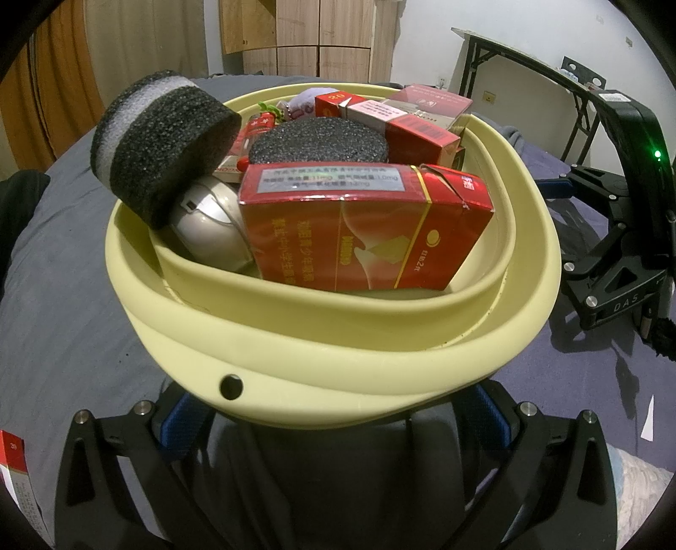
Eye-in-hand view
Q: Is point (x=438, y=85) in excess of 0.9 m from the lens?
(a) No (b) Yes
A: (b)
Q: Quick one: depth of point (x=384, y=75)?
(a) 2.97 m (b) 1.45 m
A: (b)
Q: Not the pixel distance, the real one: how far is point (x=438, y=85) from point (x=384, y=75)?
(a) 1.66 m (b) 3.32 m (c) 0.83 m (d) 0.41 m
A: (d)
